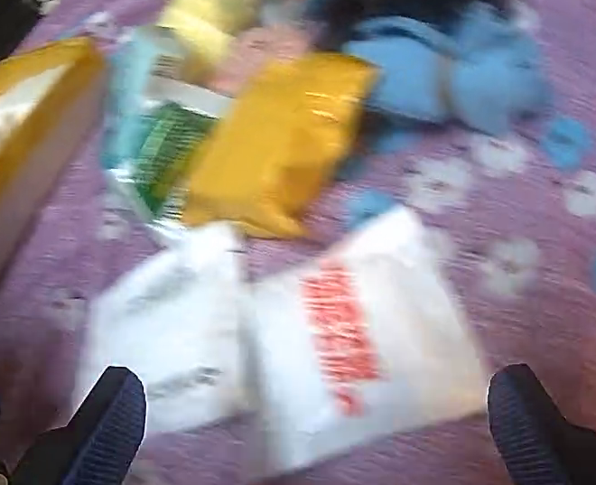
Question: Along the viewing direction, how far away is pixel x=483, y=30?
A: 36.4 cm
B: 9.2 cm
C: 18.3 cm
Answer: C

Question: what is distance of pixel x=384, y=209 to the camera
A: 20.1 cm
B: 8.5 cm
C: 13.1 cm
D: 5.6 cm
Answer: A

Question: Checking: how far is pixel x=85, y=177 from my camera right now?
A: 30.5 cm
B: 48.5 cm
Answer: A

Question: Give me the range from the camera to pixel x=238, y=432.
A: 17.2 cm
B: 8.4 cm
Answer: A

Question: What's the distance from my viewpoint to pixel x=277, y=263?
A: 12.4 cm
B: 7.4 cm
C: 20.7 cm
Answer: C

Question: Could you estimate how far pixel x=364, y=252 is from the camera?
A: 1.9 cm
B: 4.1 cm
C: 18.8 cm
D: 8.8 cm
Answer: C

